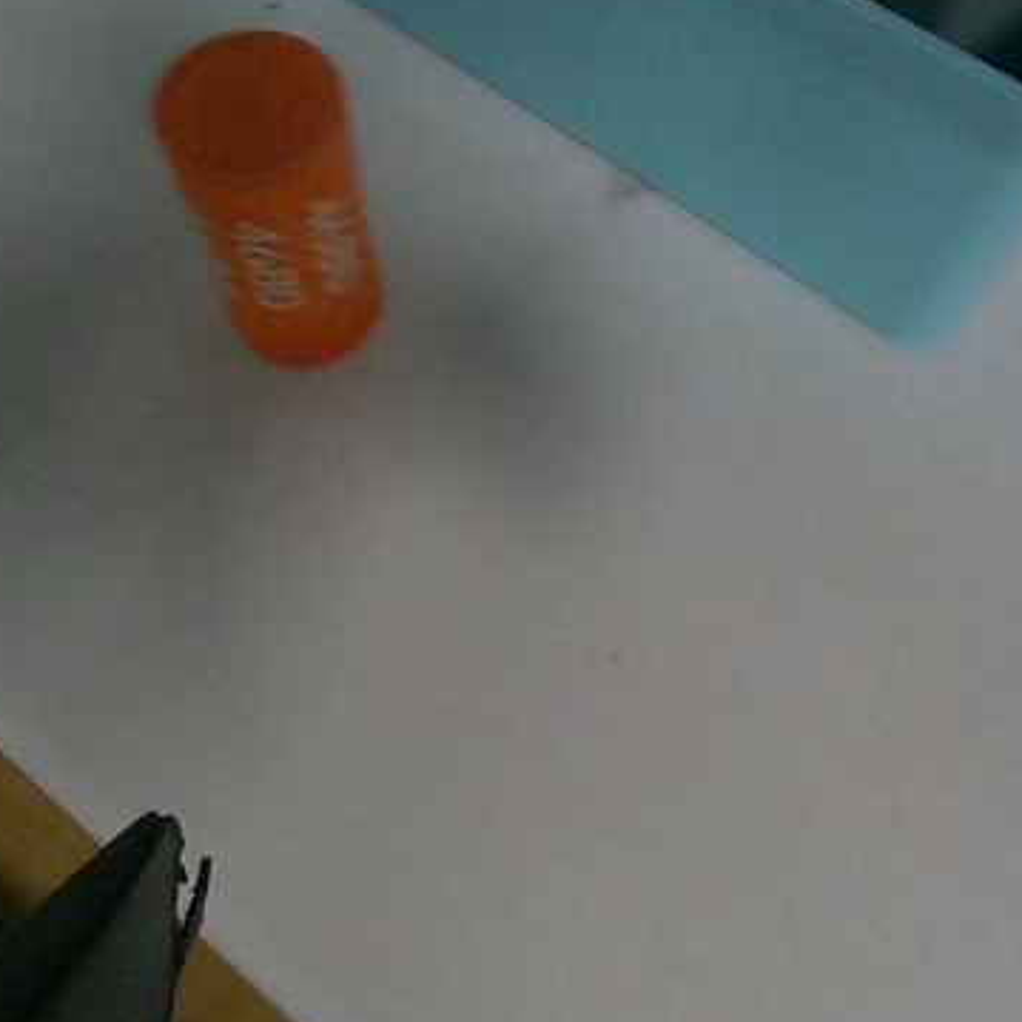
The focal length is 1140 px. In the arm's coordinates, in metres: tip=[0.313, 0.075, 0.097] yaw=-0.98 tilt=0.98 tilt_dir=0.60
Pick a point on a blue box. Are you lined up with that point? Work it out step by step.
Blue box: pixel (875, 157)
Going straight down, the gripper lands at: (548, 1009)
Error right in the picture ≈ 0.080 m
Error up in the picture ≈ 0.189 m
Picture right, in the arm's axes = (cos(yaw), sin(yaw)) = (cos(-0.98), sin(-0.98)) = (0.557, -0.830)
Picture up, in the arm's axes = (-sin(yaw), cos(yaw)) = (0.830, 0.557)
Move = error right · picture right + error up · picture up = 0.080 · (0.557, -0.830) + 0.189 · (0.830, 0.557) = (0.201, 0.039) m
Target = tip + move = (0.313, 0.075) + (0.201, 0.039) = (0.514, 0.114) m
Length of the move = √(0.201² + 0.039²) = 0.205 m
Lined up (within 0.02 m)? 0.205 ≥ 0.02, so no
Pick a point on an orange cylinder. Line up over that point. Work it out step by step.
Orange cylinder: pixel (254, 126)
Going straight down, the gripper lands at: (548, 1009)
Error right in the picture ≈ -0.070 m
Error up in the picture ≈ 0.185 m
Picture right, in the arm's axes = (cos(yaw), sin(yaw)) = (cos(-0.98), sin(-0.98)) = (0.557, -0.830)
Picture up, in the arm's axes = (-sin(yaw), cos(yaw)) = (0.830, 0.557)
Move = error right · picture right + error up · picture up = -0.070 · (0.557, -0.830) + 0.185 · (0.830, 0.557) = (0.115, 0.161) m
Target = tip + move = (0.313, 0.075) + (0.115, 0.161) = (0.428, 0.236) m
Length of the move = √(0.115² + 0.161²) = 0.198 m
Lined up before moving (within 0.02 m)? 0.198 ≥ 0.02, so no
